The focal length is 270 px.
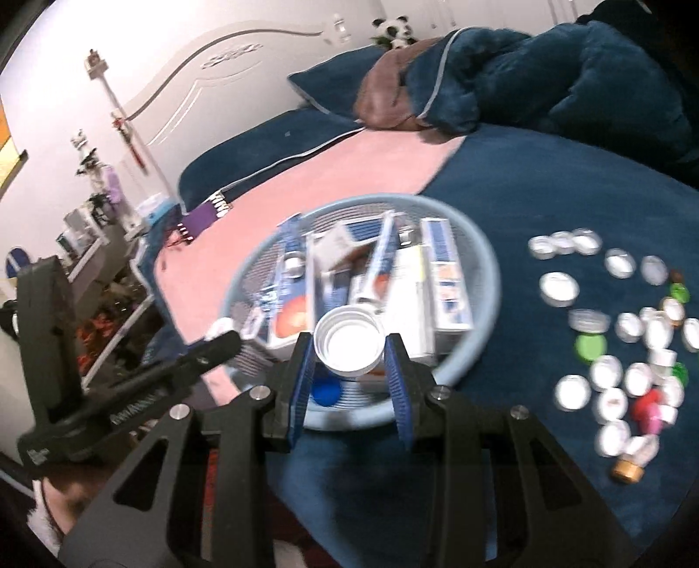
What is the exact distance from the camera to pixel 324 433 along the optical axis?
211 millimetres

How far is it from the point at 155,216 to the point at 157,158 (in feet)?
0.750

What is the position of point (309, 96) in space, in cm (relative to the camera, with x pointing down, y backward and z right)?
(-73.9, -90.5, -14.5)

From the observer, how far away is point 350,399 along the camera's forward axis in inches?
8.67

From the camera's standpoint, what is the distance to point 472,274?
0.207 m

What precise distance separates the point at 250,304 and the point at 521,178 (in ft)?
1.548

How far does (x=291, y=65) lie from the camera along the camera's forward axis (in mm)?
894

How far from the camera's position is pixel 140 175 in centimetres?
71.8

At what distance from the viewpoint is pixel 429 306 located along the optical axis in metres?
0.173

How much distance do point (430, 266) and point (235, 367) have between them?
0.579 feet

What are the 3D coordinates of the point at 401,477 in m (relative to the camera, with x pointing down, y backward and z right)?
(0.153, -0.161, 0.044)

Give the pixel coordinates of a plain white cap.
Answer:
(350,345)

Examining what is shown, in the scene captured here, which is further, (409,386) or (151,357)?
(151,357)

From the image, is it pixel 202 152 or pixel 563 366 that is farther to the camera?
pixel 202 152

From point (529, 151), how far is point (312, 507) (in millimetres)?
675

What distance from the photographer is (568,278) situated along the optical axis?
20.7 centimetres

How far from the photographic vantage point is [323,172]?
2.072 feet

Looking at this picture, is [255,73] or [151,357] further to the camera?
[255,73]
